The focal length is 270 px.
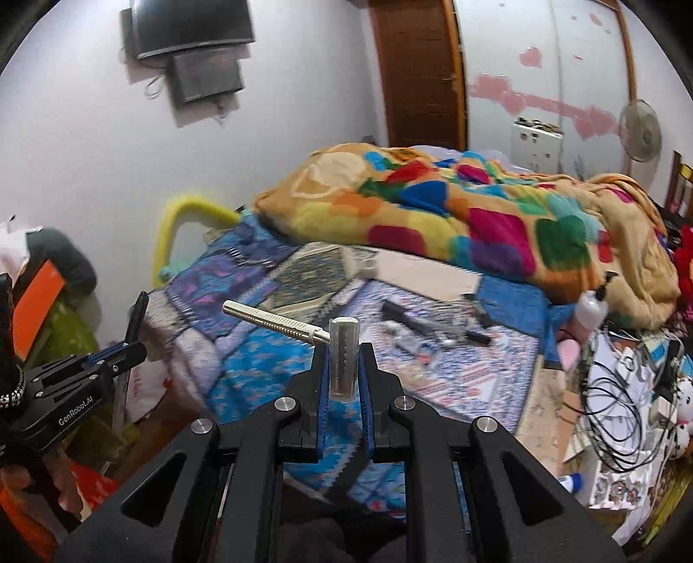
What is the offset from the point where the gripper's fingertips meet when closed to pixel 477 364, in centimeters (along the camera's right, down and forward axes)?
(19.4, 7.2, 19.7)

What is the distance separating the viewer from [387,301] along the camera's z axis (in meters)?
0.419

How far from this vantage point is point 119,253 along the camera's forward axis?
877mm

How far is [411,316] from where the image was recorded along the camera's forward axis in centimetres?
39.2

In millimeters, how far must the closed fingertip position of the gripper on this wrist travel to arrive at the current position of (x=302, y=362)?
270

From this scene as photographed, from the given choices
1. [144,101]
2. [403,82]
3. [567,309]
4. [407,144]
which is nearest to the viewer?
[567,309]

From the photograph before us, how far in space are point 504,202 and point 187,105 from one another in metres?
1.382

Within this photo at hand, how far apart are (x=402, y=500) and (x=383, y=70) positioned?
3159 millimetres

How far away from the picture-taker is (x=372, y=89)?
229.2 centimetres

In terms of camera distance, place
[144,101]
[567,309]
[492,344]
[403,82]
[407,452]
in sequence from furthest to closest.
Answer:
[403,82] > [144,101] > [567,309] > [492,344] > [407,452]

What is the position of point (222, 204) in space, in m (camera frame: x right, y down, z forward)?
(-0.633, -0.452, 1.315)

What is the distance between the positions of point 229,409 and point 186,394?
0.116 meters

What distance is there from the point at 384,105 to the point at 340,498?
10.213 feet

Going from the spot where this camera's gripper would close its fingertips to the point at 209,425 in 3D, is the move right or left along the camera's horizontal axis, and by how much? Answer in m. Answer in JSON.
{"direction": "left", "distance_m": 0.036}

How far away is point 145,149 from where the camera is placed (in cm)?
84.0

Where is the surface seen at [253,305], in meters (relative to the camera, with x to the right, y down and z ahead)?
(-0.165, 0.035, 0.504)

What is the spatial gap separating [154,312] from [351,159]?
2.370ft

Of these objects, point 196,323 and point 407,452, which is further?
point 196,323

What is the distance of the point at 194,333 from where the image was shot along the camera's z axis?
43.2 centimetres

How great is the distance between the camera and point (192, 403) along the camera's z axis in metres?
0.435

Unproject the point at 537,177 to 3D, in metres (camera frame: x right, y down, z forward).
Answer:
(0.803, -0.439, 0.785)

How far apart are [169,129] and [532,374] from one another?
1500 mm

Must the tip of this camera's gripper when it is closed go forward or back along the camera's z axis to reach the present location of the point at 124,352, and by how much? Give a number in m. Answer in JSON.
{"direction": "forward", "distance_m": 0.024}

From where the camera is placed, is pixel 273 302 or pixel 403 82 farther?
pixel 403 82

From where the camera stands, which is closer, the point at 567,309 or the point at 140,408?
the point at 567,309

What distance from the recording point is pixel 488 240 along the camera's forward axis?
19.08 inches

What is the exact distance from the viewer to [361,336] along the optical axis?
405mm
